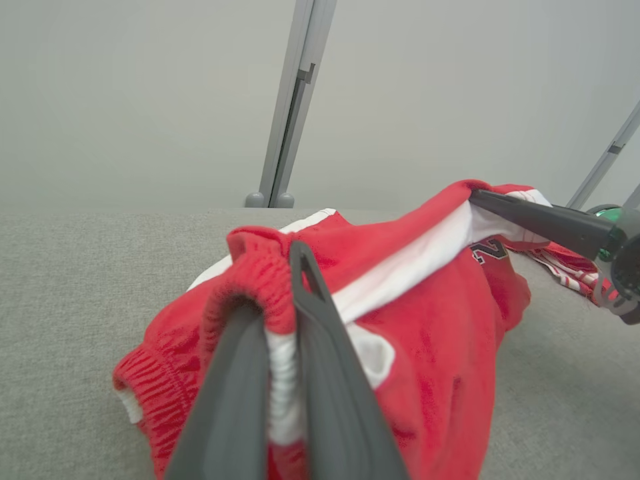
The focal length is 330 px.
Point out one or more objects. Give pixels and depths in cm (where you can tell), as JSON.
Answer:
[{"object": "red garment", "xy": [440, 321]}, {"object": "metal post", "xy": [293, 101], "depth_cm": 61.3}]

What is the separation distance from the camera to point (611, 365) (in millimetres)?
301

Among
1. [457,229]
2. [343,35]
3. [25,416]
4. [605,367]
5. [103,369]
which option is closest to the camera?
[25,416]

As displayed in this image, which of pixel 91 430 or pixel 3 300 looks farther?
pixel 3 300

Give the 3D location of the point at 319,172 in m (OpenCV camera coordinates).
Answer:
(-0.002, -0.148, 0.713)

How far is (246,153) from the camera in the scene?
2.023 feet

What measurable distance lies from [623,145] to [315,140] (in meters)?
1.048

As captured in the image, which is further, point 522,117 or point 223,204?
point 522,117

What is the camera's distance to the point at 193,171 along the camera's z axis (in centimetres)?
59.3

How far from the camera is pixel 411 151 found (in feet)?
2.566

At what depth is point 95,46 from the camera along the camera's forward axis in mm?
424

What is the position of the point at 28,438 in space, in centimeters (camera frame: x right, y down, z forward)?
(-13.2, 9.1, 13.4)

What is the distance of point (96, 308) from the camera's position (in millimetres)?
200

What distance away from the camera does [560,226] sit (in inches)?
8.78

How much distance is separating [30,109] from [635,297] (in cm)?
70.3

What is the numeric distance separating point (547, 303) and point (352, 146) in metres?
0.471

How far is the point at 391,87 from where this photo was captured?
65.8 cm

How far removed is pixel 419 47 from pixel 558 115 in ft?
1.738
